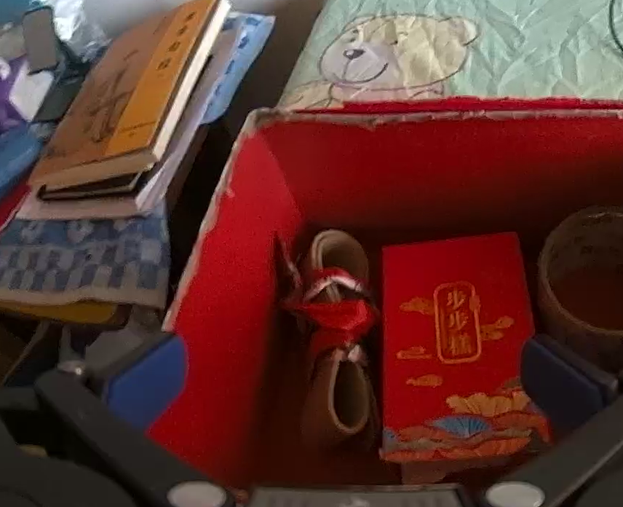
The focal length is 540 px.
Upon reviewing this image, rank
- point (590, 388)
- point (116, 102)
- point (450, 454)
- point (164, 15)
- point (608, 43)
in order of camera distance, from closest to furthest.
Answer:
point (590, 388) → point (450, 454) → point (608, 43) → point (116, 102) → point (164, 15)

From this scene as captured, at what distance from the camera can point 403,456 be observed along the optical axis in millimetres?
245

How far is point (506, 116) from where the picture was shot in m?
0.243

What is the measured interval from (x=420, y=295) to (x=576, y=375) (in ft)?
0.624

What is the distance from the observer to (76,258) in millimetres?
479

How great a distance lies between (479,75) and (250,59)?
0.279m

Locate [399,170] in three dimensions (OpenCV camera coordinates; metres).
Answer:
(0.049, -0.046, 0.295)

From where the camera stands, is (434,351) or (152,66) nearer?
(434,351)

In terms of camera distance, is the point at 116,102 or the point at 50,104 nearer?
the point at 116,102

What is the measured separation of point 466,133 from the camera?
0.849 feet

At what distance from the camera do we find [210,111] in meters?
0.544

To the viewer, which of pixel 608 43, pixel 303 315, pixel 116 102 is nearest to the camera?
pixel 303 315

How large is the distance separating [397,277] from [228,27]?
0.462 meters

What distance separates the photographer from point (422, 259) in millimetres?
308

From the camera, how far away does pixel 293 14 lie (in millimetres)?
705

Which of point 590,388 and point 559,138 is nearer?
point 590,388

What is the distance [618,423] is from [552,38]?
0.482 metres

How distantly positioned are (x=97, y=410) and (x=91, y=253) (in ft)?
1.410

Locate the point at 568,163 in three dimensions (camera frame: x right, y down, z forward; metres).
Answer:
(0.133, -0.045, 0.257)

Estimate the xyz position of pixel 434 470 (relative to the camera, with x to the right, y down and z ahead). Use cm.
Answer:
(6.1, 11.2, 25.8)

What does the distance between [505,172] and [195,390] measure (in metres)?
0.193

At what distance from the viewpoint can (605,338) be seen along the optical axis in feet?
0.777

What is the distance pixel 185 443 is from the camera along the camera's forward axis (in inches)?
9.20
